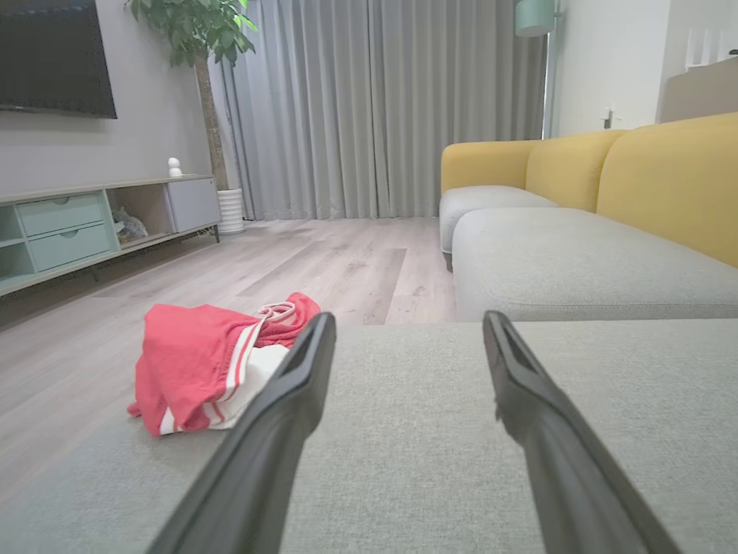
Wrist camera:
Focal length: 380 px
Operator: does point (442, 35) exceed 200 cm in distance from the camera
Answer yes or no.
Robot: yes
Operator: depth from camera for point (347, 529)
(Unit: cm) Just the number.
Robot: 21.2
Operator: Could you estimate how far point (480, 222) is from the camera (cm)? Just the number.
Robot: 128.5
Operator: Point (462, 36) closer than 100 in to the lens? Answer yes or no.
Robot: no
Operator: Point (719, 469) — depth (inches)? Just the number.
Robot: 8.1
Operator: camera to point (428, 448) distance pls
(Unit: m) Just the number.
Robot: 0.260
